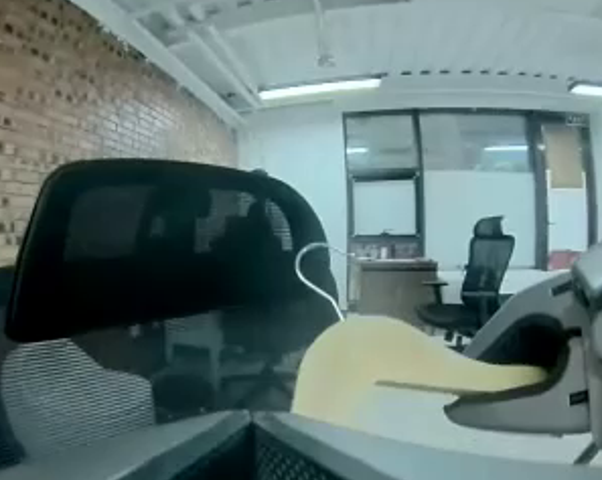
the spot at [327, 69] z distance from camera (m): 4.34
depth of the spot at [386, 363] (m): 0.18
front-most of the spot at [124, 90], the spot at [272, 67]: spot at [124, 90]
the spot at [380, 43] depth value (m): 3.67
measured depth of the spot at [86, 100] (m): 1.86
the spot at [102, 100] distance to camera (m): 2.04
